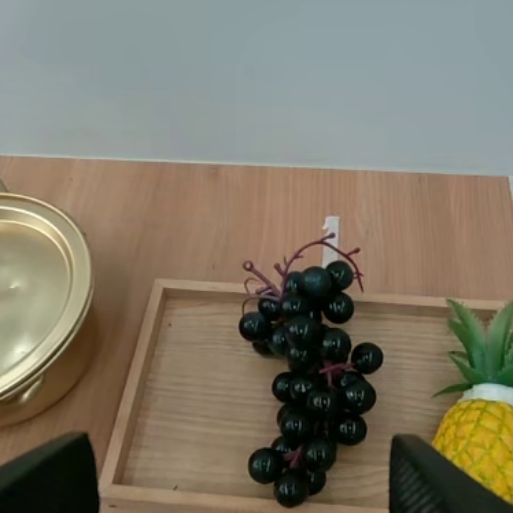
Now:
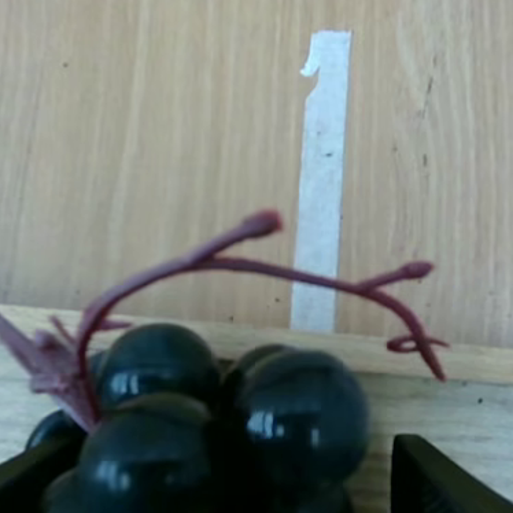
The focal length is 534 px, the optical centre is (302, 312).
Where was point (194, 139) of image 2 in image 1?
[286, 247]
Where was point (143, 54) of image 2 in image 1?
[268, 223]
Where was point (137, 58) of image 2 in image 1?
[266, 224]
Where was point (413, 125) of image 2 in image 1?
[362, 243]
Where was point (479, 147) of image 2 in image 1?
[385, 249]
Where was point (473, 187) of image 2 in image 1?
[384, 261]
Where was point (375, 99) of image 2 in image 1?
[348, 236]
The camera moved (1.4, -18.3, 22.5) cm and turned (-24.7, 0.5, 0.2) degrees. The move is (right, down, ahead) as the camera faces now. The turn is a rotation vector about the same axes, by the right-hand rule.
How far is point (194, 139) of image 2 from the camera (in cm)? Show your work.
In image 1: (286, 247)
Lens distortion: small
Without the rotation = (286, 247) rotated by (24.7, -0.5, -0.2) degrees = (277, -17)
Disparity in y = -17 - 139 = -156 px
Pixels from centre = -17 - 312 = -329 px
Depth = (focal length * move down - pixels from centre * move ahead) / disparity = (534 * (-18.3) - (-329) * 22.5) / (-156) = (-9772.2 - (-7402.5)) / (-156) = -2369.7 / (-156) = 15.2 cm
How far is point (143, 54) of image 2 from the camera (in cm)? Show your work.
In image 1: (268, 223)
Lens distortion: small
Without the rotation = (268, 223) rotated by (24.7, -0.5, -0.2) degrees = (255, -50)
Disparity in x = 255 - 143 = 112 px
Pixels from centre = 255 - 302 = -47 px
Depth = (focal length * move right - pixels from centre * move ahead) / disparity = (534 * 1.4 - (-47) * 22.5) / 112 = (747.6 - (-1057.5)) / 112 = 1805.1 / 112 = 16.1 cm
